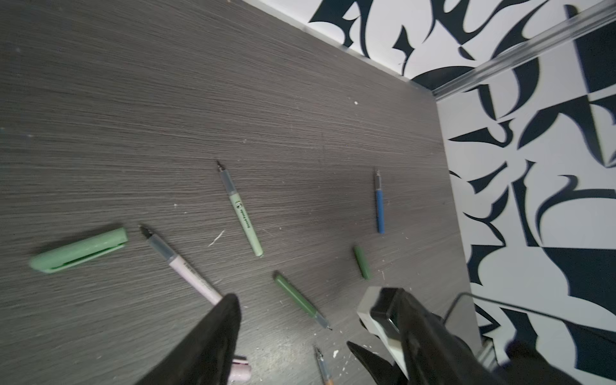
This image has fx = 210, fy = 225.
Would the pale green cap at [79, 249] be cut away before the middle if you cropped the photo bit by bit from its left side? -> yes
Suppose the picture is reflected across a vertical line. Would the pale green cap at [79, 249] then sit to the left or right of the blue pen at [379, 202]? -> right
